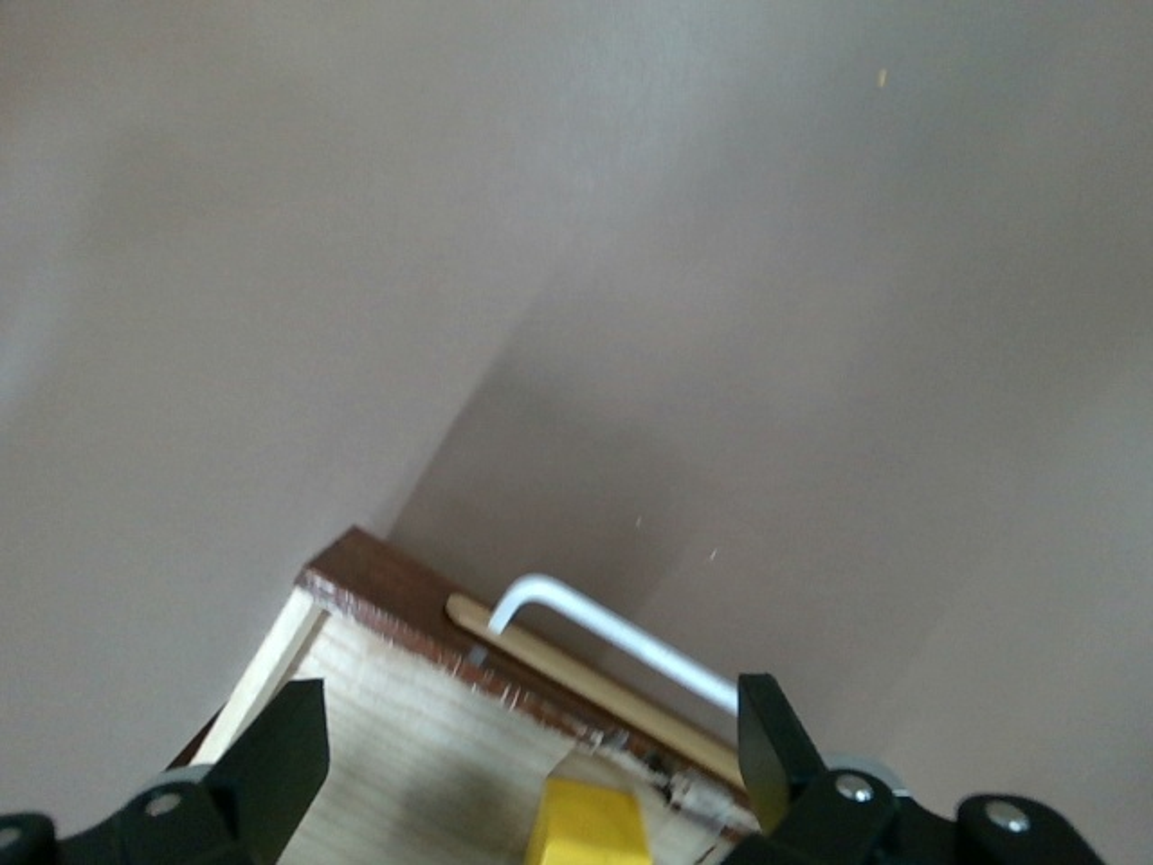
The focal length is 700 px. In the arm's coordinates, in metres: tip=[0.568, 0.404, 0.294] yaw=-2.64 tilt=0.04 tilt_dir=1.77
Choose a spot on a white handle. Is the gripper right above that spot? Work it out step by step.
White handle: at (543, 590)
Where the gripper would land: (564, 460)
Offset right in the image ~ -0.007 m
Offset up in the image ~ -0.033 m
Image right, in the arm's axes = (cos(yaw), sin(yaw)) = (cos(-2.64), sin(-2.64)) = (-0.877, -0.481)
Image up, in the arm's axes = (-sin(yaw), cos(yaw)) = (0.481, -0.877)
Move = offset right * image right + offset up * image up = -0.007 * (-0.877, -0.481) + (-0.033) * (0.481, -0.877) = (-0.010, 0.032) m
Target = tip + move = (0.568, 0.404) + (-0.010, 0.032) = (0.558, 0.436) m
Length of the move = sqrt((-0.010)**2 + 0.032**2) = 0.034 m
Lined up (within 0.02 m)? 0.034 >= 0.02, so no
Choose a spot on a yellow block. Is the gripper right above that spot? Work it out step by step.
Yellow block: at (590, 824)
Where the gripper would land: (564, 460)
Offset right in the image ~ 0.013 m
Offset up in the image ~ -0.149 m
Image right, in the arm's axes = (cos(yaw), sin(yaw)) = (cos(-2.64), sin(-2.64)) = (-0.877, -0.481)
Image up, in the arm's axes = (-sin(yaw), cos(yaw)) = (0.481, -0.877)
Move = offset right * image right + offset up * image up = 0.013 * (-0.877, -0.481) + (-0.149) * (0.481, -0.877) = (-0.083, 0.124) m
Target = tip + move = (0.568, 0.404) + (-0.083, 0.124) = (0.485, 0.528) m
Length of the move = sqrt((-0.083)**2 + 0.124**2) = 0.149 m
Lined up (within 0.02 m)? 0.149 >= 0.02, so no
